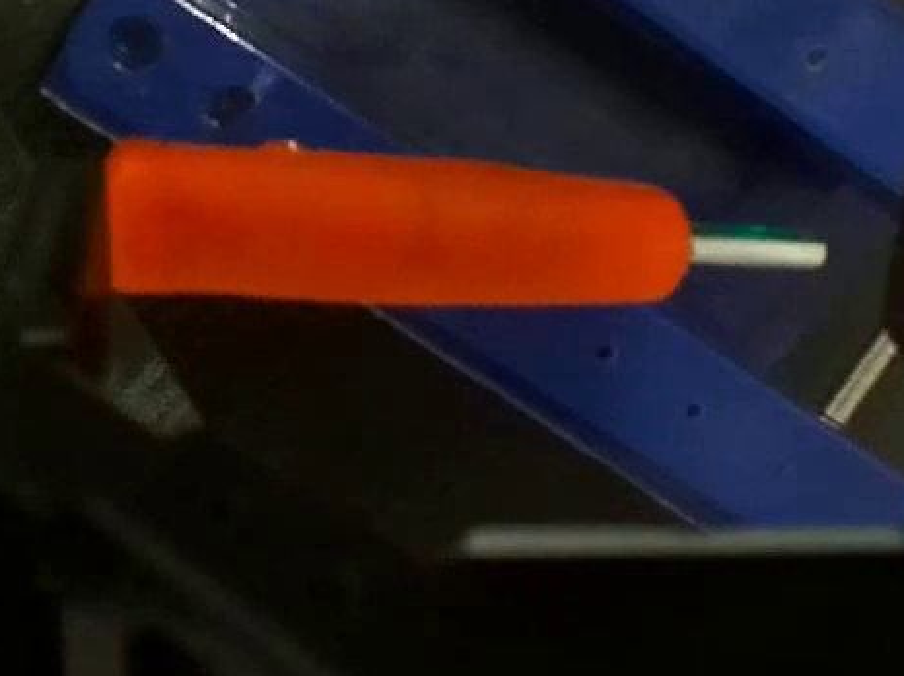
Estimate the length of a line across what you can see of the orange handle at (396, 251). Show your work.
Real size ≈ 1.9 cm
Endpoints: (394, 305), (400, 158)
Size in pixels = sqrt((400 - 394)^2 + (305 - 158)^2) = 147 px
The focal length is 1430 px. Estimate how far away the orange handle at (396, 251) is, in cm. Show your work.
Distance = focal length * real size / size in pixels = 1430 * 1.9 / 147 = 18.5 cm
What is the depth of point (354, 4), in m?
0.349
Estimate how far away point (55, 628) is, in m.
0.100
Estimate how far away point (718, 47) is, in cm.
27.1
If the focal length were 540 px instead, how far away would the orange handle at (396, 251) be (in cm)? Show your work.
Distance = focal length * real size / size in pixels = 540 * 1.9 / 147 = 7.0 cm
